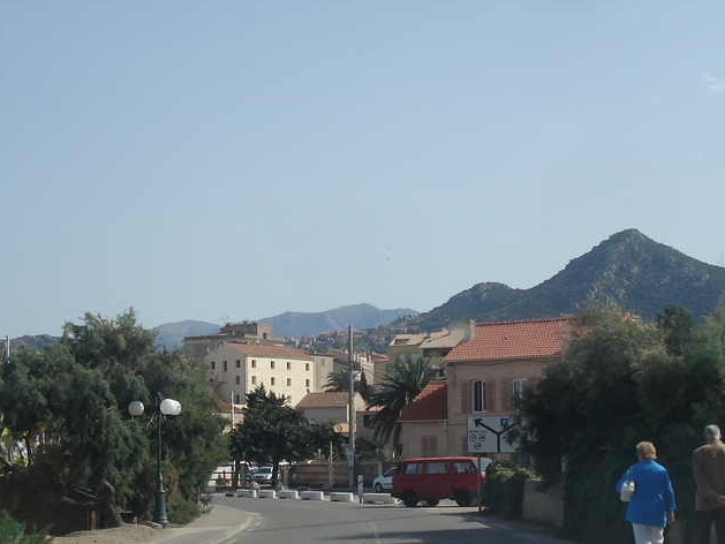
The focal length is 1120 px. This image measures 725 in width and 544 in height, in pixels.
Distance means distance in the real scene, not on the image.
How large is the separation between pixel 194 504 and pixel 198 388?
4238 mm

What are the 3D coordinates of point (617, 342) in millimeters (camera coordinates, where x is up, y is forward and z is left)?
(-1503, 23770, -5331)

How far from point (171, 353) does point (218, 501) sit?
2461cm

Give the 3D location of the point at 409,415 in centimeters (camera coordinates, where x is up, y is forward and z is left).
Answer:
(-914, 7103, -299)

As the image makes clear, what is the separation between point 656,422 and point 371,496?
37.4 meters

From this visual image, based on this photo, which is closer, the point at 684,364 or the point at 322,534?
the point at 684,364

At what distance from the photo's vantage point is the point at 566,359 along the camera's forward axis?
2598 centimetres

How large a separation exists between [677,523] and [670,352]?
3971 millimetres

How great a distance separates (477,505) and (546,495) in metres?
18.1

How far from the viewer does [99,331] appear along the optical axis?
32544mm

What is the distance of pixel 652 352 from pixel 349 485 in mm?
52486

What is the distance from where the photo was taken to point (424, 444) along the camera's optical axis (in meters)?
69.7

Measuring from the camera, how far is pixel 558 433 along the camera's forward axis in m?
27.3

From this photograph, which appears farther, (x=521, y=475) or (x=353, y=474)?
(x=353, y=474)

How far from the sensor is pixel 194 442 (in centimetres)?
3401

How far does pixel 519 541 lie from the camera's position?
924 inches

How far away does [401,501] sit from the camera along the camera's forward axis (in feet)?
165

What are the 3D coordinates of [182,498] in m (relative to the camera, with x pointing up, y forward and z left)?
(-7.16, 34.83, 5.68)

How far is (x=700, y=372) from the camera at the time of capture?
64.2ft

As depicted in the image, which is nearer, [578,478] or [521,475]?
[578,478]

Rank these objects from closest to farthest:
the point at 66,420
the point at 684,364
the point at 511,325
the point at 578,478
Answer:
1. the point at 684,364
2. the point at 578,478
3. the point at 66,420
4. the point at 511,325

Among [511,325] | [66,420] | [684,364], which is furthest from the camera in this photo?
[511,325]

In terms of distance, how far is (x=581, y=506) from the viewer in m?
22.8
